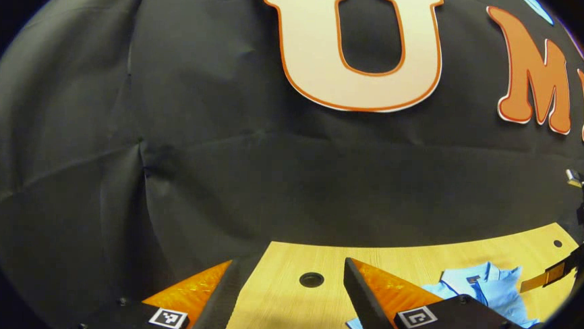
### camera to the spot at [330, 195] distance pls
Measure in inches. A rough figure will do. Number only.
19

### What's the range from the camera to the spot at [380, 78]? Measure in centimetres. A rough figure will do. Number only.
33

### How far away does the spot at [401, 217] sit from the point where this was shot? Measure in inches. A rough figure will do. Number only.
18

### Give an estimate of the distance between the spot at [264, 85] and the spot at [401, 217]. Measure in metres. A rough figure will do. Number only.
0.45

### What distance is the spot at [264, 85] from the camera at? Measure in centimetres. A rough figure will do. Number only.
41

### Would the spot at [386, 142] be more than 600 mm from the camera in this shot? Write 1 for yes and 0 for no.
0

